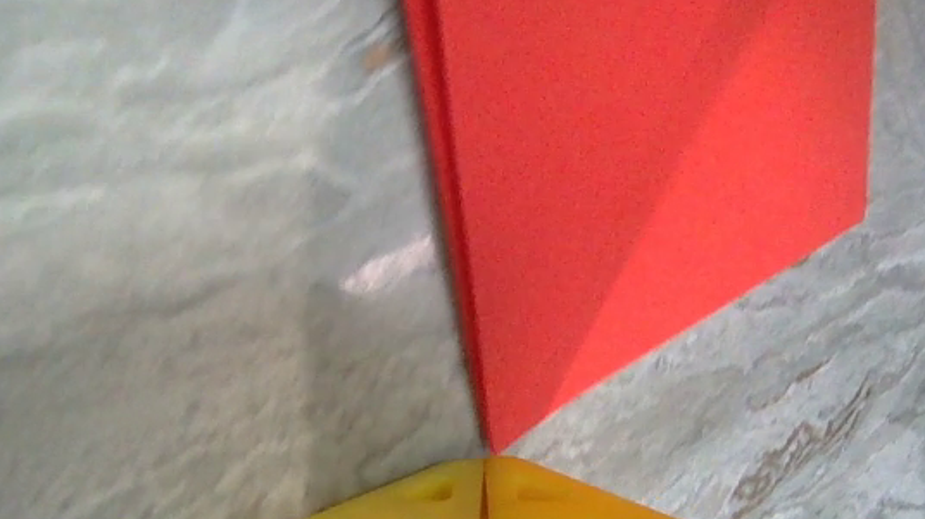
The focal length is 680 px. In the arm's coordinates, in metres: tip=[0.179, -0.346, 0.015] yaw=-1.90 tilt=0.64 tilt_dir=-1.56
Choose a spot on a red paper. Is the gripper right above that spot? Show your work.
Red paper: at (641, 0)
Where the gripper would land: (472, 487)
Error right in the image ≈ 0.026 m
Error up in the image ≈ 0.065 m
Image right, in the arm's axes = (cos(yaw), sin(yaw)) = (cos(-1.90), sin(-1.90)) = (-0.323, -0.946)
Image up, in the arm's axes = (-sin(yaw), cos(yaw)) = (0.946, -0.323)
Move = error right × image right + error up × image up = 0.026 × (-0.323, -0.946) + 0.065 × (0.946, -0.323) = (0.053, -0.046) m
New position = tip + move = (0.179, -0.346) + (0.053, -0.046) = (0.232, -0.392) m
Distance to move = √(0.053² + (-0.046)²) = 0.070 m
Lined up (within 0.02 m)? 0.070 ≥ 0.02, so no
